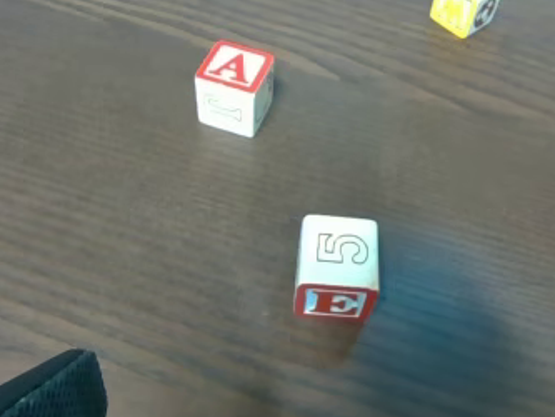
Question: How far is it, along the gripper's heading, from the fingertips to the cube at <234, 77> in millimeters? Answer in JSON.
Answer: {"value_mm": 177}

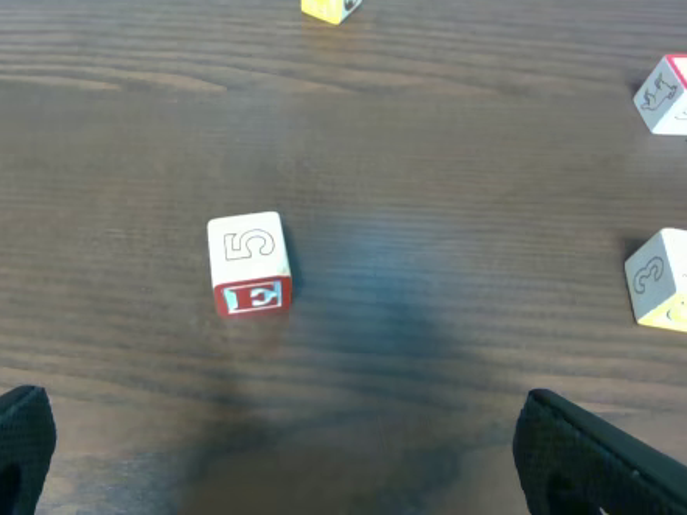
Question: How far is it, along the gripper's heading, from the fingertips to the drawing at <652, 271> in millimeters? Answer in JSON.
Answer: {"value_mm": 109}

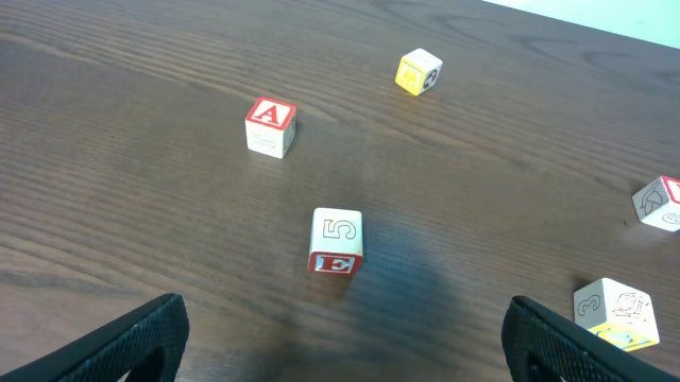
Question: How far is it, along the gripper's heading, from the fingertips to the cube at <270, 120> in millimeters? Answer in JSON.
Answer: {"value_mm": 177}

